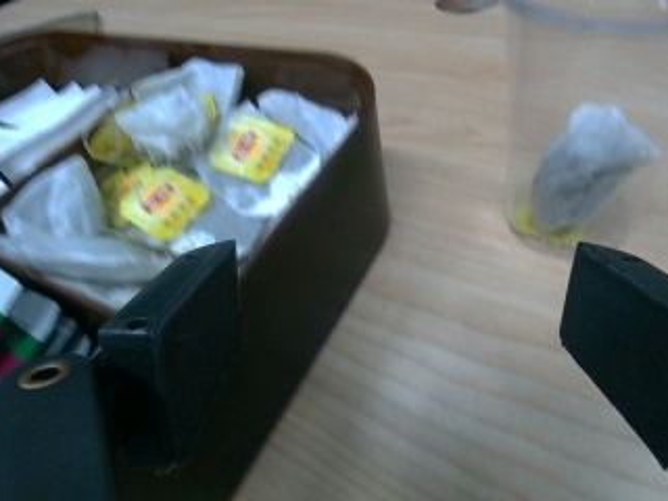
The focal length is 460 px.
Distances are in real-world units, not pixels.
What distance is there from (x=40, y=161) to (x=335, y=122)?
0.126m

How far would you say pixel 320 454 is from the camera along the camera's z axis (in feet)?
0.465

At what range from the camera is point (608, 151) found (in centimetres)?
12.9

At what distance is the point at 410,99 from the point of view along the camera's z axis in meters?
0.266

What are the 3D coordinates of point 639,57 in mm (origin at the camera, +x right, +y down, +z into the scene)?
(73, -46, 103)

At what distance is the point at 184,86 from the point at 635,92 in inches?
7.14

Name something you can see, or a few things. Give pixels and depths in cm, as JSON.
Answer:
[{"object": "tray wall", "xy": [326, 251], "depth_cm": 14.9}, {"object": "cup", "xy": [606, 94], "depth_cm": 11.5}]

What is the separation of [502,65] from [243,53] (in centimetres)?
16.1

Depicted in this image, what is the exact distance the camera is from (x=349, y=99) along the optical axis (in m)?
0.179

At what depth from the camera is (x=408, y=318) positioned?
0.550 feet

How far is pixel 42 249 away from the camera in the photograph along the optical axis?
14.9 cm

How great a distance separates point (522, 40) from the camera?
0.397ft

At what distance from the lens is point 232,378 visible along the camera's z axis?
12.0cm

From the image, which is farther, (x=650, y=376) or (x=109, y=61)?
(x=109, y=61)

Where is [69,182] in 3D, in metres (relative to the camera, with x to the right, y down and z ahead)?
(-0.102, -0.026, 0.180)

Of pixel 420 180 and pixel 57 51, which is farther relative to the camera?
pixel 57 51

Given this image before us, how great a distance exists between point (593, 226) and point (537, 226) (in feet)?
0.065

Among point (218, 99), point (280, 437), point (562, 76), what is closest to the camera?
point (562, 76)
